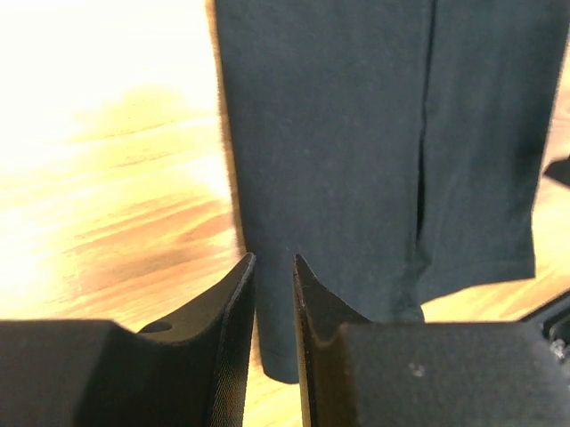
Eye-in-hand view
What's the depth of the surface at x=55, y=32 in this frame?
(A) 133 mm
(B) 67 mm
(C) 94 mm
A
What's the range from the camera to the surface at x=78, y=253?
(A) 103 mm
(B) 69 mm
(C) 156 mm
C
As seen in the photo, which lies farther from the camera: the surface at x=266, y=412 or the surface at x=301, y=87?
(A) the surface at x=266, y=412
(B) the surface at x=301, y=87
A
